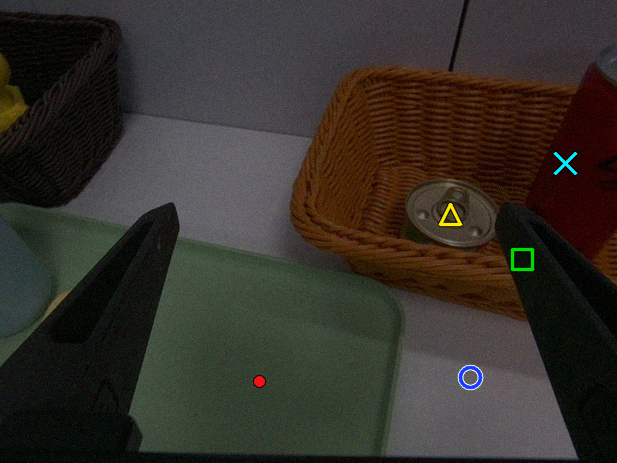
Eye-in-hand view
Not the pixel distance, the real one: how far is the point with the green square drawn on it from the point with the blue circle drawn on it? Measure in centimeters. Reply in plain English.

approx 18.5 cm

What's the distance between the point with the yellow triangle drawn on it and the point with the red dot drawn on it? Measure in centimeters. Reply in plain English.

Close to 17.2 cm.

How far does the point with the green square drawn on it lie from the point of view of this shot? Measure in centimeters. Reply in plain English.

Roughly 11.1 cm.

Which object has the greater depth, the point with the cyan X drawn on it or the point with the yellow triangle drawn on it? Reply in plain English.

It would be the point with the yellow triangle drawn on it.

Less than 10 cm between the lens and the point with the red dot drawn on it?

No.

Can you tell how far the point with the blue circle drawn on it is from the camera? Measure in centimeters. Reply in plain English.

Looks like 26.8 cm.

